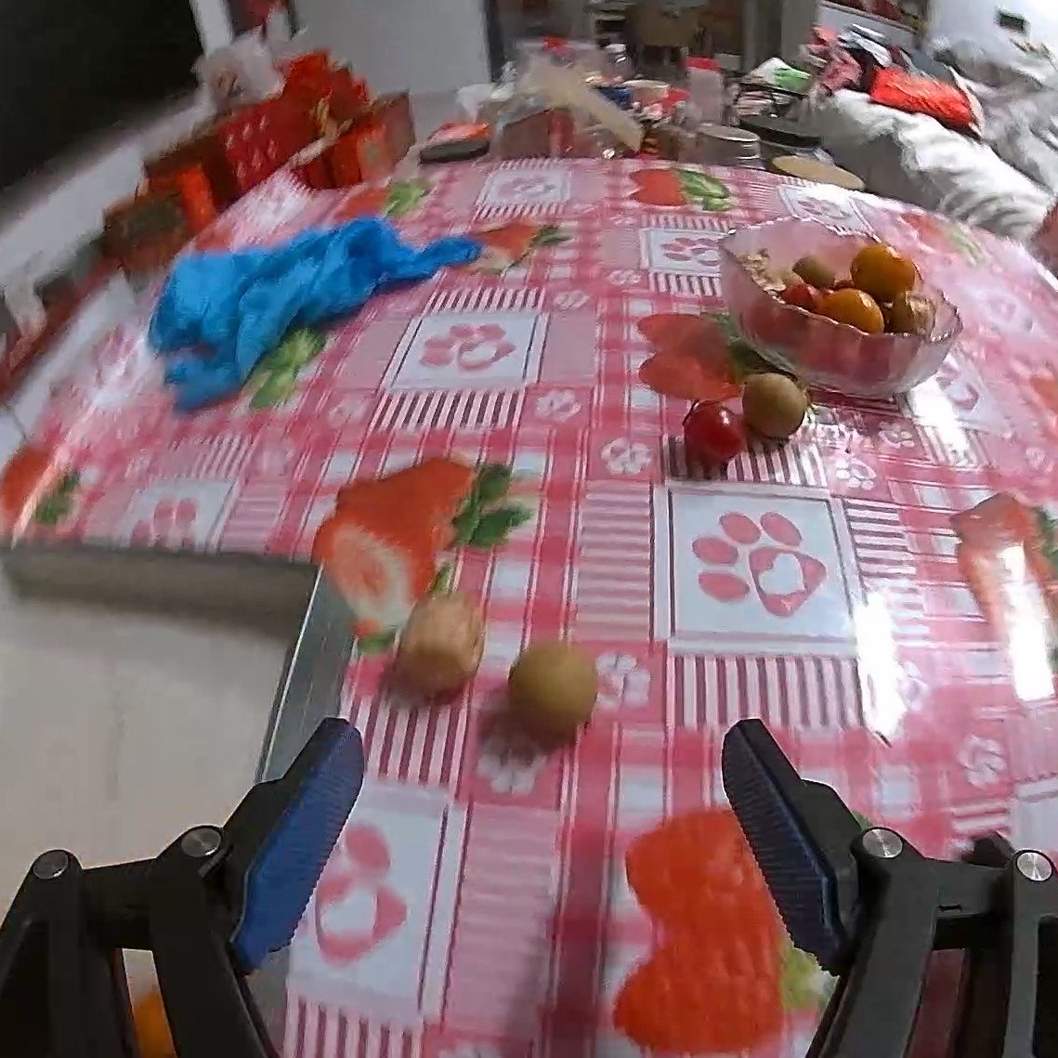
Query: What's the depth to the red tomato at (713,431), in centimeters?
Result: 20.5 centimeters
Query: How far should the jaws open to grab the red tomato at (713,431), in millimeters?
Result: 25 millimeters
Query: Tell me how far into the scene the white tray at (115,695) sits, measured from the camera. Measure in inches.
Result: 6.9 inches
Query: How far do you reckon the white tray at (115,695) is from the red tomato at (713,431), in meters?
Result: 0.253 meters
